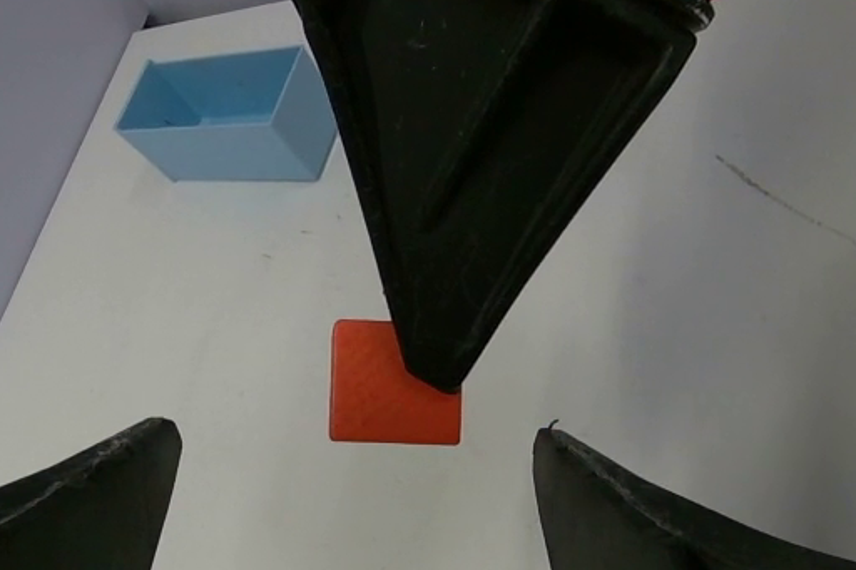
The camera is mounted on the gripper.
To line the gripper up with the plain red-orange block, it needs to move 0.7 centimeters to the right.
